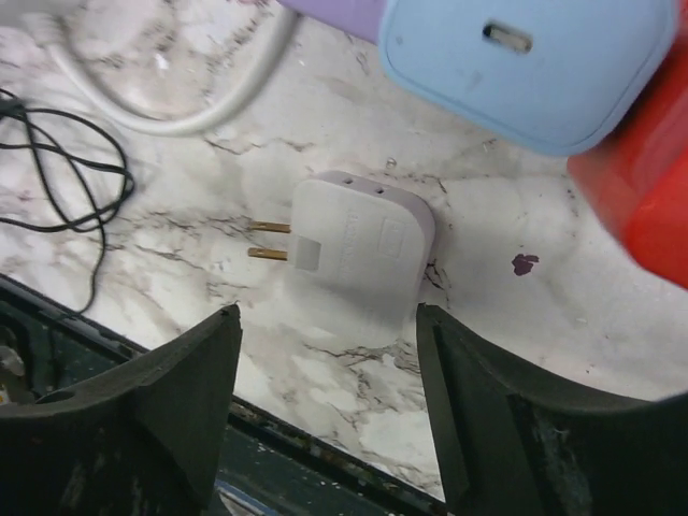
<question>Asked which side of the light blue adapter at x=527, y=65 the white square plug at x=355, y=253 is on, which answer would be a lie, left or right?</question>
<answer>Right.</answer>
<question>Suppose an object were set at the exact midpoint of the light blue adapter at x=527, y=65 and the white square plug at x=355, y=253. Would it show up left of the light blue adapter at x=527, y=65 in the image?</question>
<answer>Yes.</answer>
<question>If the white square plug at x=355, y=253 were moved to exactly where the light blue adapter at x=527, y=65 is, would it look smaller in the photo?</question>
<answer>No.</answer>
